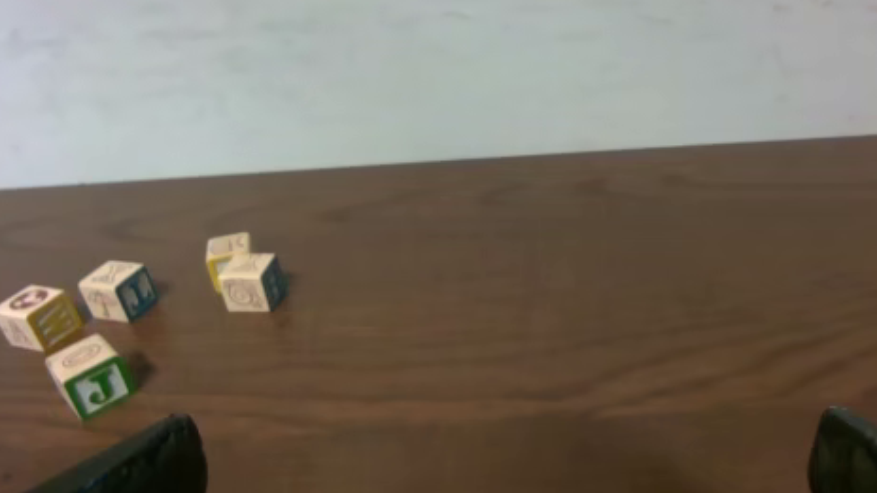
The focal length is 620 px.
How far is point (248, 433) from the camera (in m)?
0.323
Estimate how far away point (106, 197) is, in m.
0.588
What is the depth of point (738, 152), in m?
0.604
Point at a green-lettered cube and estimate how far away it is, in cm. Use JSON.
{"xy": [87, 367], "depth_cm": 32.9}
